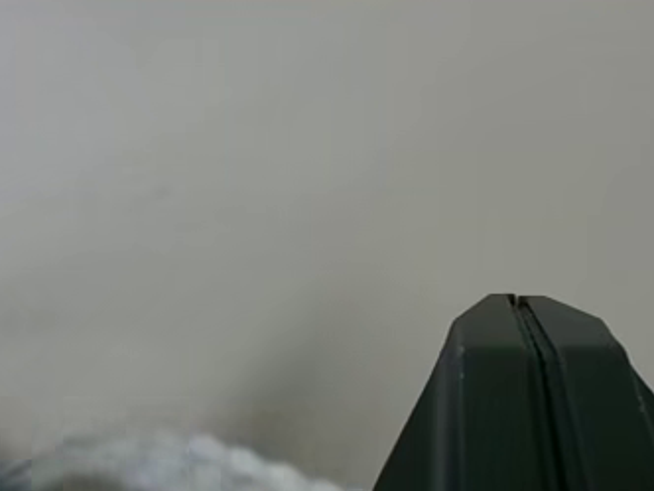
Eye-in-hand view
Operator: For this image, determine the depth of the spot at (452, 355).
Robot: 7.0 cm
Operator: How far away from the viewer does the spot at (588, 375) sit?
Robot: 6.9 cm
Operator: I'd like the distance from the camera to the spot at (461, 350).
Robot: 7.0 cm
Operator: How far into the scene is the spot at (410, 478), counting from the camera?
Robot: 6.3 cm
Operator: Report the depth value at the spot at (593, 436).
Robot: 6.3 cm
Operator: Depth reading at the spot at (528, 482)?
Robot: 5.9 cm
